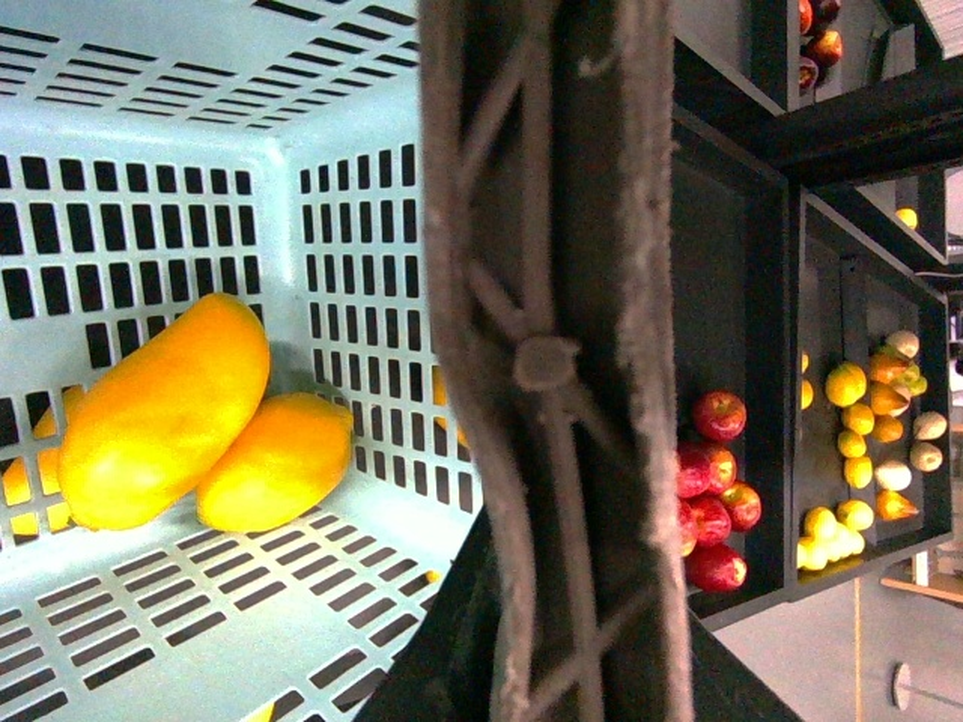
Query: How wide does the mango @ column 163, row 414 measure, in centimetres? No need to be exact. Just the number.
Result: 6
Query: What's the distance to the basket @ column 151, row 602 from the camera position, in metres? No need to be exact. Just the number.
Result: 0.25
